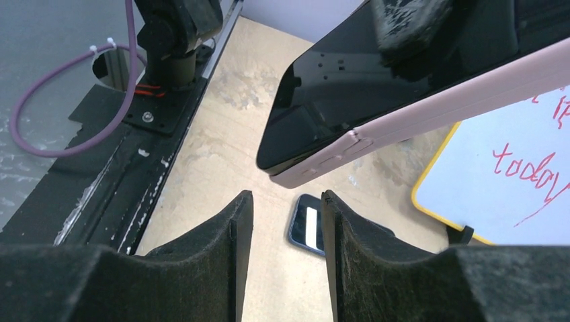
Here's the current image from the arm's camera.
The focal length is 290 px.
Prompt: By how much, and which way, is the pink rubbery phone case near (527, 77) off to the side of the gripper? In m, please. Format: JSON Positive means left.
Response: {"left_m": -0.054}

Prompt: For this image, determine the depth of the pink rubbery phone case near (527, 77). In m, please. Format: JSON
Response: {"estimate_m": 0.064}

